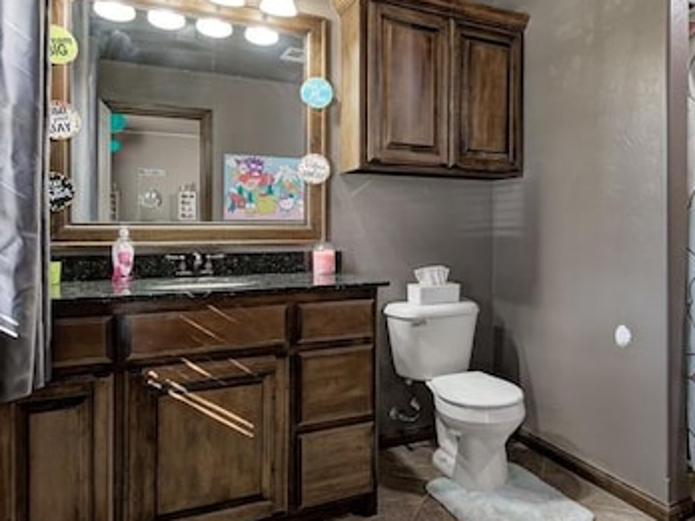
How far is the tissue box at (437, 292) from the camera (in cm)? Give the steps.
Endpoints: (406, 294), (461, 292)
Physical size ≈ 24.4 cm
Apparent size = sqrt((461 - 406)^2 + (294 - 292)^2) = 55 px
Focal length ≈ 540 px
Depth = focal length * physical size / apparent size = 540 * 24.4 / 55 = 239.6 cm
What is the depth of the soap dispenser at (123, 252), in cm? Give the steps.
Endpoints: (123, 226), (123, 284)
Physical size ≈ 21.4 cm
Apparent size = 284 - 226 = 58 px
Depth = focal length * physical size / apparent size = 540 * 21.4 / 58 = 199.2 cm
